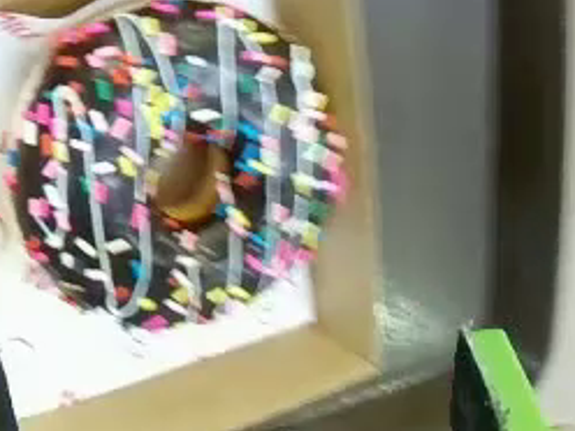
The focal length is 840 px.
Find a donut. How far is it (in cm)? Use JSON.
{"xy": [175, 149], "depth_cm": 23.1}
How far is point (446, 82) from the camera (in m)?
0.296
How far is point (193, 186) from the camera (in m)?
0.233
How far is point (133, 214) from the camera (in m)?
0.216
